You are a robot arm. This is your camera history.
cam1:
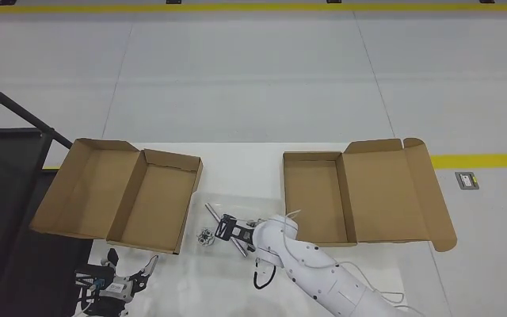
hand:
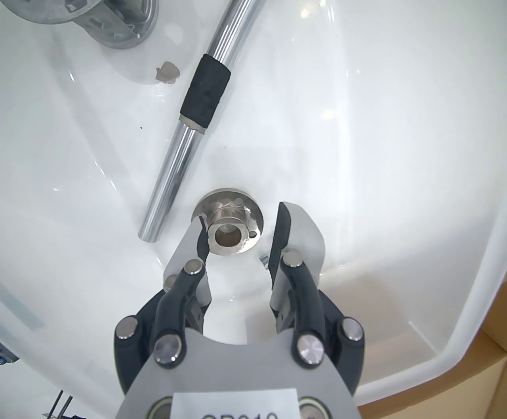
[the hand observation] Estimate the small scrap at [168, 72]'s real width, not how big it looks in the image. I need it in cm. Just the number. 1.4
